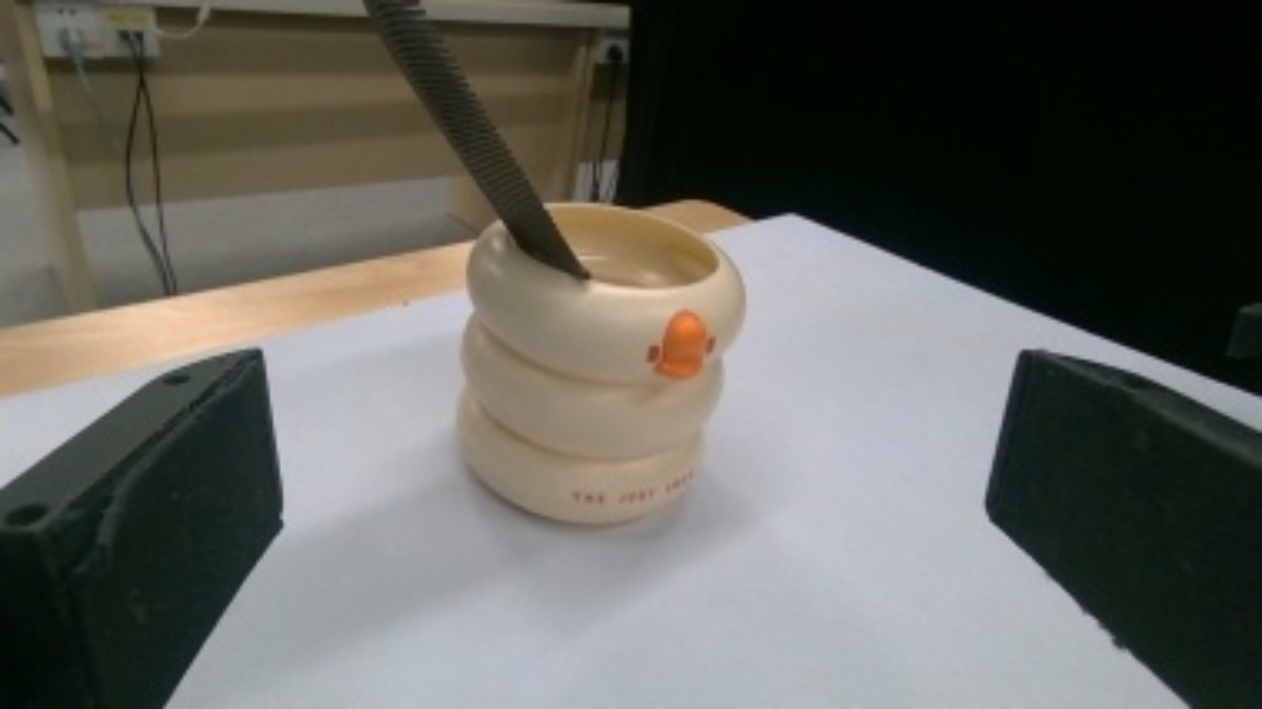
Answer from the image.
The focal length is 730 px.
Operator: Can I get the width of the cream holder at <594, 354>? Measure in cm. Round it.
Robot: Around 10 cm, I'd say.
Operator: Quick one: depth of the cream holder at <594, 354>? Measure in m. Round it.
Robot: Roughly 0.23 m from the viewpoint.
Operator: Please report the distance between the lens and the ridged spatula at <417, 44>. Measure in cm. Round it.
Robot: Somewhere near 19 cm.
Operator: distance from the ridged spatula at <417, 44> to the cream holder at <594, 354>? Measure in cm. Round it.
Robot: Close to 10 cm.
